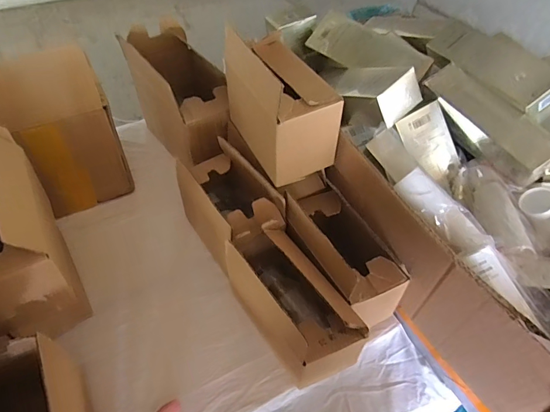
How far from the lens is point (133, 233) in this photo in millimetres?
680

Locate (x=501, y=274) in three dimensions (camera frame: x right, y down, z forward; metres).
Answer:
(0.247, 0.075, 0.433)

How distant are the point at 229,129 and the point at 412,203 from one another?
1.064ft

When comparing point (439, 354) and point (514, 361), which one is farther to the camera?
point (439, 354)

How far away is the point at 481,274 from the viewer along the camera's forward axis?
1.430ft

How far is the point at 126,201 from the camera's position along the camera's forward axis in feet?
2.382

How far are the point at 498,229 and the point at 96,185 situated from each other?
645mm

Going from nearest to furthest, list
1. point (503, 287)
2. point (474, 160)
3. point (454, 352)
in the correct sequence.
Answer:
point (503, 287)
point (454, 352)
point (474, 160)

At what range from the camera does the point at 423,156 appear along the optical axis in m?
0.577

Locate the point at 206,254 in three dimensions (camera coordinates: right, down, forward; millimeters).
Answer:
(-118, 83, 646)

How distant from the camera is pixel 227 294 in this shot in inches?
23.77

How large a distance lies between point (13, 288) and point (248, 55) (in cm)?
37.7

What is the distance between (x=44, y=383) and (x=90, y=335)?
20.4 centimetres

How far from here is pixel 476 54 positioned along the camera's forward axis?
0.555 metres

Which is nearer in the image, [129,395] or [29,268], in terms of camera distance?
[29,268]

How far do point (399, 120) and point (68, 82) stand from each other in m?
0.492

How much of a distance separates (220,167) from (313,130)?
0.183 m

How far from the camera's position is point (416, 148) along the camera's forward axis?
0.579 metres

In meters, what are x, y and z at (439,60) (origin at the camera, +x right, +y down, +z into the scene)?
(0.251, -0.223, 0.602)

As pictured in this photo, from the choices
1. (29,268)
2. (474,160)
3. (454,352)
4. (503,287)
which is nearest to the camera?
(29,268)

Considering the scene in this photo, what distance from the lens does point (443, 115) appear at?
0.578 metres

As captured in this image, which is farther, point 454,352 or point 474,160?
point 474,160

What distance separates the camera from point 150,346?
1.813 ft
